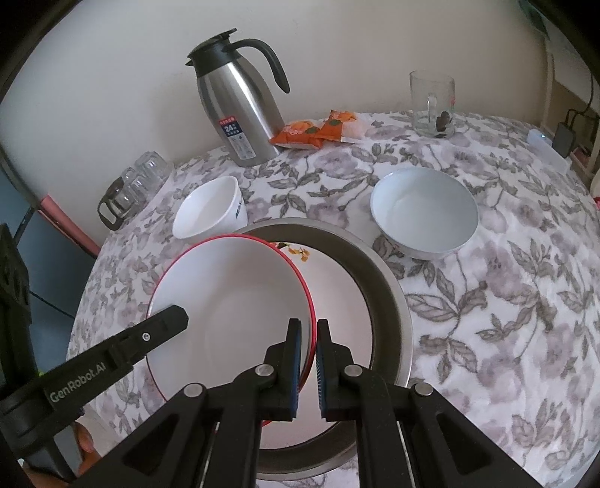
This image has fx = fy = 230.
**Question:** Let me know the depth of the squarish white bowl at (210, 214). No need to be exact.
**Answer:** about 0.36 m

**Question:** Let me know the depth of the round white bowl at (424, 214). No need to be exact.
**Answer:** about 0.23 m

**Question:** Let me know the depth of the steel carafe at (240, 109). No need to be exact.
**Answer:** about 0.32 m

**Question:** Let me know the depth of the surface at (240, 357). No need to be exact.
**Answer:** about 0.16 m

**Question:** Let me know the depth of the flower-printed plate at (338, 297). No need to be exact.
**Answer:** about 0.18 m

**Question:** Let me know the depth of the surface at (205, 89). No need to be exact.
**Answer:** about 0.29 m

